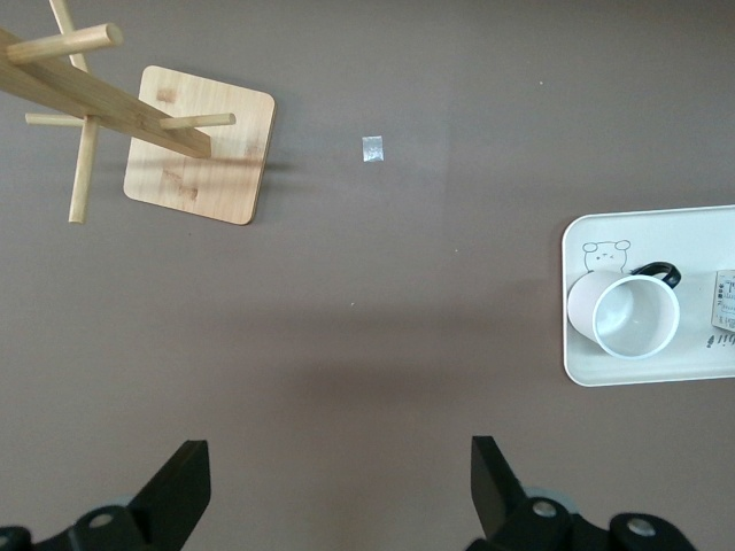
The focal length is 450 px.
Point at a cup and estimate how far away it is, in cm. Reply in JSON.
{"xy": [626, 320], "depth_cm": 56.7}
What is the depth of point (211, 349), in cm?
57.3
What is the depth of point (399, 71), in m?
0.529
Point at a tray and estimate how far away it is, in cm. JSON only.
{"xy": [688, 234], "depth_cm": 55.0}
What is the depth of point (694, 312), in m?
0.564
